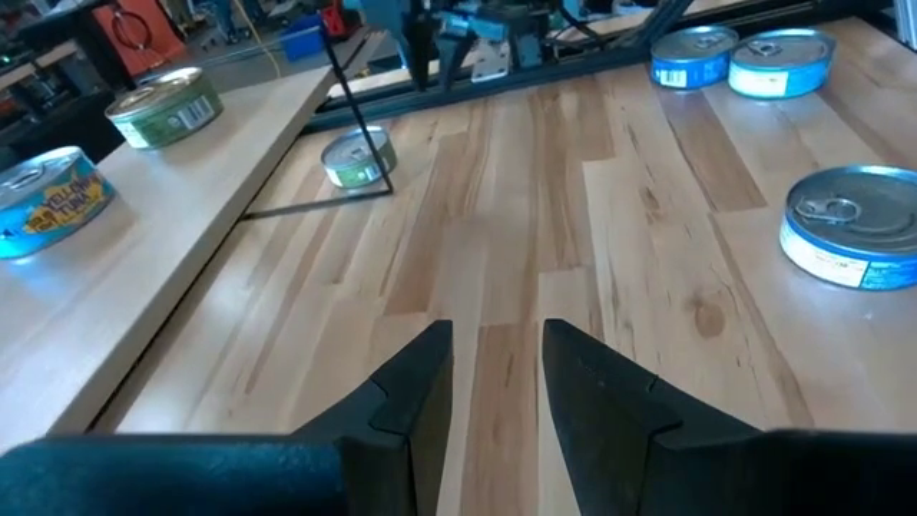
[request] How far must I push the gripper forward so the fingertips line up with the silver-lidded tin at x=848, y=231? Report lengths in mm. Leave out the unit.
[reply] 171
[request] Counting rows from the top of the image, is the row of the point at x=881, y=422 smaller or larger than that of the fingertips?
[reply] larger
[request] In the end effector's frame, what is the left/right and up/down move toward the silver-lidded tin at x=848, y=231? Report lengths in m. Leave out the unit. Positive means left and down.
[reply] -0.223, 0.022
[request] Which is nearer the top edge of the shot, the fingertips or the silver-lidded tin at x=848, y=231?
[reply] the silver-lidded tin at x=848, y=231
